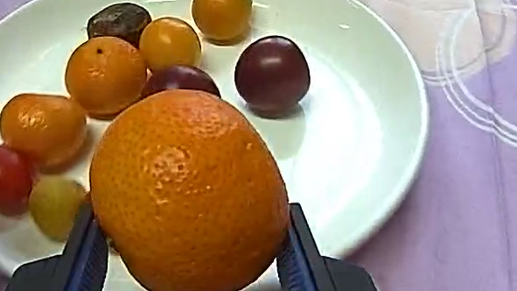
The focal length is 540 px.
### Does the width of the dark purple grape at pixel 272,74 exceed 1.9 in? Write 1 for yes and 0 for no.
0

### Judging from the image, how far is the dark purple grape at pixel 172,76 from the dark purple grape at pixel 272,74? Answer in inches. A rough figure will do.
2 in

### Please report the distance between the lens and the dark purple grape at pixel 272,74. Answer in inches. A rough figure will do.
10 in

